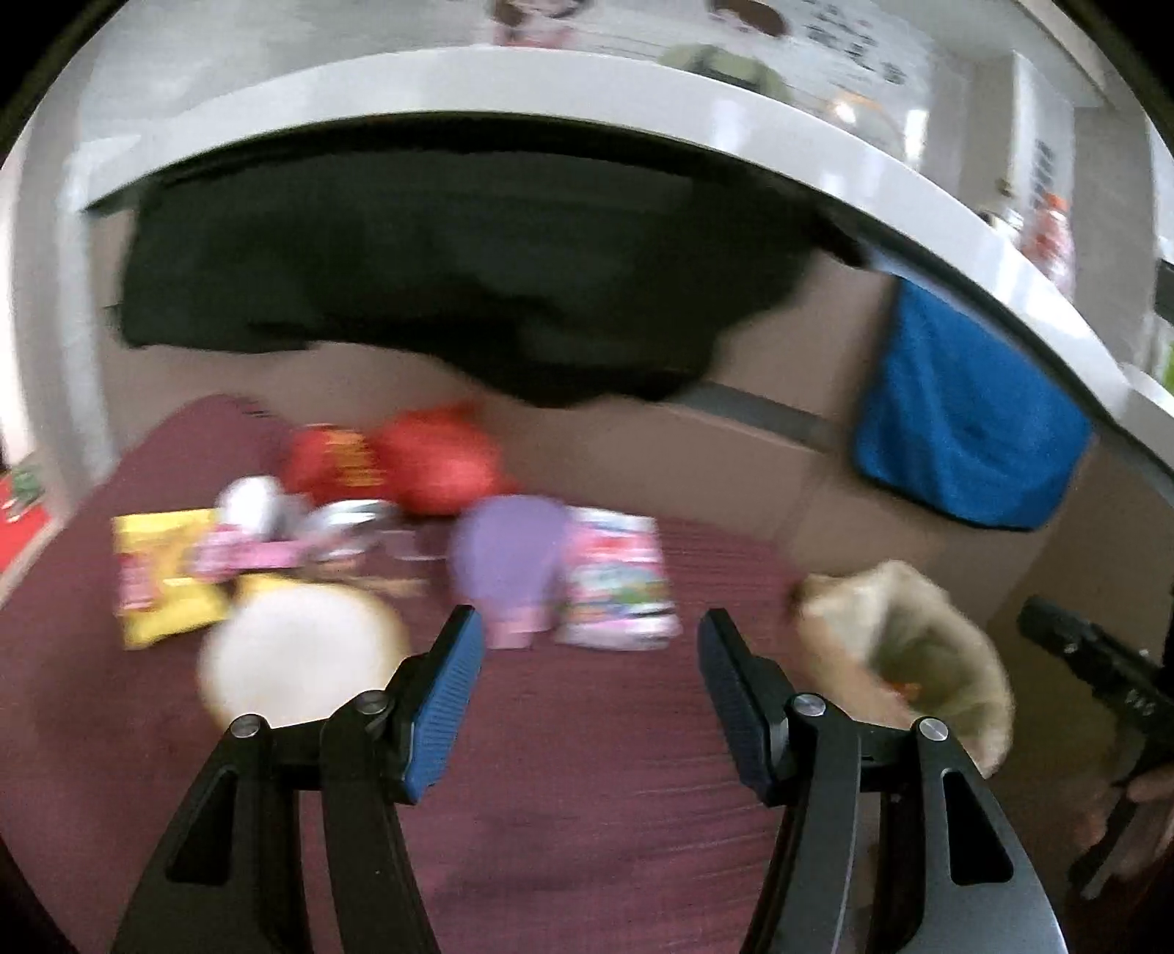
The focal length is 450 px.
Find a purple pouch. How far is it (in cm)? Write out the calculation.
Position in the image: (505, 566)
Opposite edges: (449, 556), (557, 581)
Apparent size = √((557 - 449)² + (581 - 556)²) = 111 px
Real size ≈ 6.9 cm
Distance from the camera = focal length × real size / apparent size = 450 × 6.9 / 111 = 28.0 cm
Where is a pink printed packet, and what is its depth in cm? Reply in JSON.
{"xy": [621, 581], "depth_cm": 28.0}
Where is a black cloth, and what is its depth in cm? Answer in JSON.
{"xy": [439, 270], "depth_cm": 23.8}
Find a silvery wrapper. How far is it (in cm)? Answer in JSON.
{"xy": [345, 523], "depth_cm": 23.8}
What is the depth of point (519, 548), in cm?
27.8
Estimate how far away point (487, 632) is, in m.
0.240
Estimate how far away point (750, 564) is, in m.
0.355
